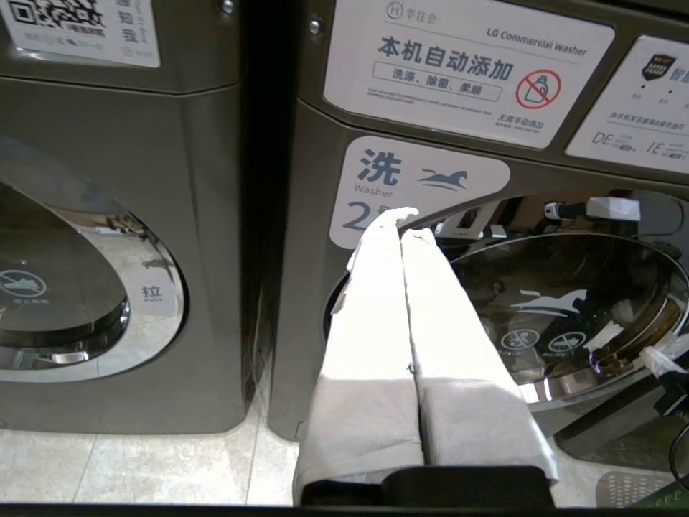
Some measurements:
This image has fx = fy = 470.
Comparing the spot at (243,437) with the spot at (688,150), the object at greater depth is the spot at (243,437).
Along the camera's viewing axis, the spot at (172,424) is 100 cm out.
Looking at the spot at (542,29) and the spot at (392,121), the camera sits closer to the spot at (542,29).
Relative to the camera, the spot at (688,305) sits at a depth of 62 cm.
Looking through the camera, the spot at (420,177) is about 43 cm away.
